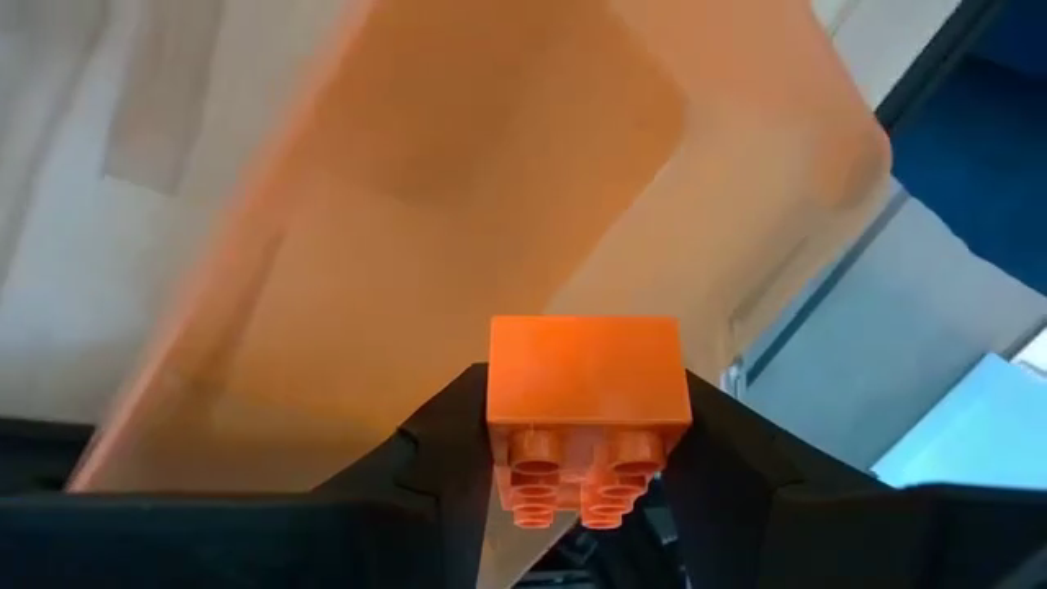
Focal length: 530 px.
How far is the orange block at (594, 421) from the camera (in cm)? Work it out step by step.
True span ≈ 3.0 cm
Edges: (486, 420), (689, 423)
Span in pixels = √((689 - 486)² + (423 - 420)²) = 203 px
Depth = focal length · true span / span in pixels = 530 · 3.0 / 203 = 7.8 cm
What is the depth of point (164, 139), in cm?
13.4
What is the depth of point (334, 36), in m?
0.134
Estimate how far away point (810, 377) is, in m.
2.072
